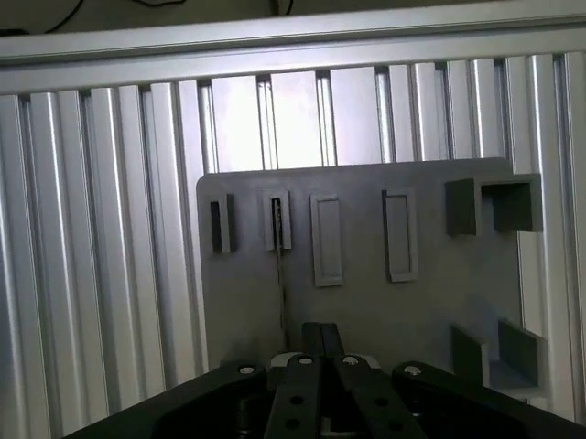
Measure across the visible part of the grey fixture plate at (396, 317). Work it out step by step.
True span ≈ 20.7 cm
Opposite edges: (203, 279), (516, 261)
Span in pixels = √((516 − 203)² + (279 − 261)²) = 314 px
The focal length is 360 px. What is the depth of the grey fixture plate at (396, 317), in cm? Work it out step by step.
Distance from the camera = focal length × true span ÷ span in pixels = 360 × 20.7 ÷ 314 = 23.7 cm
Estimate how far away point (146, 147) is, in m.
0.242
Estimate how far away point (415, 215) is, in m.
0.225
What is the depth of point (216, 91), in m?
0.238
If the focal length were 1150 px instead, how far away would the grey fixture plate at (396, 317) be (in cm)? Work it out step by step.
Distance from the camera = focal length × true span ÷ span in pixels = 1150 × 20.7 ÷ 314 = 75.8 cm
